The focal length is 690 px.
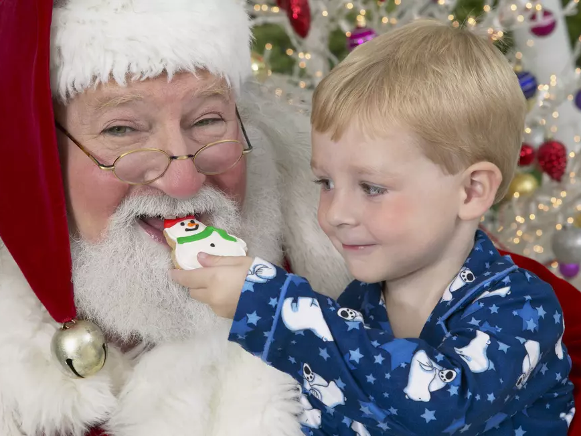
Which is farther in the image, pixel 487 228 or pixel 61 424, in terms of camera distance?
pixel 487 228

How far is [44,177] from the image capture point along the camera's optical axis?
1465mm

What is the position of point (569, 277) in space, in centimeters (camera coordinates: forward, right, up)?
(321, 130, -28)

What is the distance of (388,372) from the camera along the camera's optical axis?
4.18ft

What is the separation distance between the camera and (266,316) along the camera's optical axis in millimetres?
1306

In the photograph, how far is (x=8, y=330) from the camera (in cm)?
152

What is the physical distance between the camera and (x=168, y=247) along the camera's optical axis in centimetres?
158

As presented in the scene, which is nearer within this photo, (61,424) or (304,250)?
(61,424)

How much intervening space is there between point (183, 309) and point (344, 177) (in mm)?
486

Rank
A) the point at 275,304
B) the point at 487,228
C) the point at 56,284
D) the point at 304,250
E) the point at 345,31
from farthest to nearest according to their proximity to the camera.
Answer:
the point at 487,228 > the point at 345,31 > the point at 304,250 > the point at 56,284 > the point at 275,304

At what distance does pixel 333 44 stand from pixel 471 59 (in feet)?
10.2

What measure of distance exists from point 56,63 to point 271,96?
73 cm

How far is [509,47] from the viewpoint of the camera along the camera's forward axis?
2.80 m

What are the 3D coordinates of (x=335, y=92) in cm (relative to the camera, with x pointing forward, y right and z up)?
(146, 9, 27)

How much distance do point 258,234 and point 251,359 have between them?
12.9 inches

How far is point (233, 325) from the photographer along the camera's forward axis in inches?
51.5

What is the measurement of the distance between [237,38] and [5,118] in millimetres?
542

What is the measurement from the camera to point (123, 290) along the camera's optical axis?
1595 mm

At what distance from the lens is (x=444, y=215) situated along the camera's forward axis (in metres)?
1.45

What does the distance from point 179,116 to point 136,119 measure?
9cm

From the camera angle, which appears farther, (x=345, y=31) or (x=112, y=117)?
(x=345, y=31)

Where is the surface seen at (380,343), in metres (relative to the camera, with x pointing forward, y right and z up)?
(1.32, 0.17, -0.24)

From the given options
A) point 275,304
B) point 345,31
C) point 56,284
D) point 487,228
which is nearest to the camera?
point 275,304
